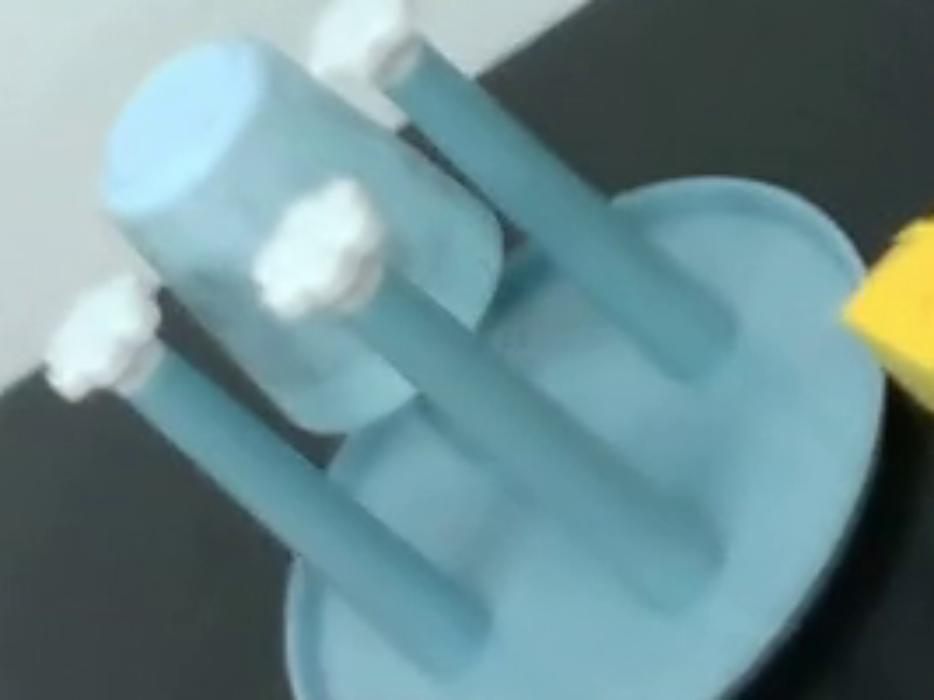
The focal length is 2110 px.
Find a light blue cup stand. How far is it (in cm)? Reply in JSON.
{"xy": [610, 495], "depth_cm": 41.2}
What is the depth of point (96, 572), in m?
0.597
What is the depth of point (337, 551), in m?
0.443
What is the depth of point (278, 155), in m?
0.427
